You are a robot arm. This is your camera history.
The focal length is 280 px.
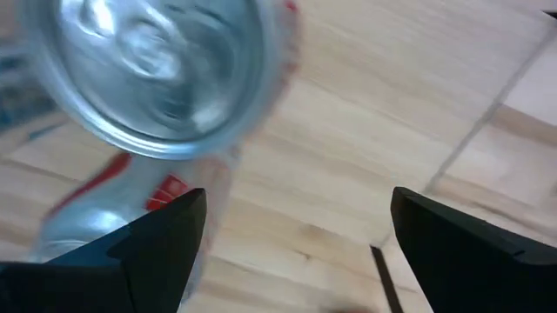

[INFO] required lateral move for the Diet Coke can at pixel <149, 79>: Left.
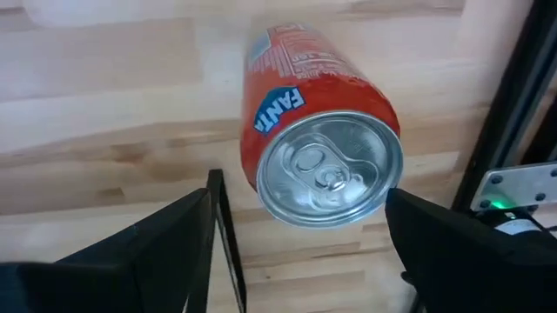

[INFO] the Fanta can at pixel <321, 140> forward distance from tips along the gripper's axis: 12 mm.
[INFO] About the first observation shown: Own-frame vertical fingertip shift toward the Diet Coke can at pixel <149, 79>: Up.
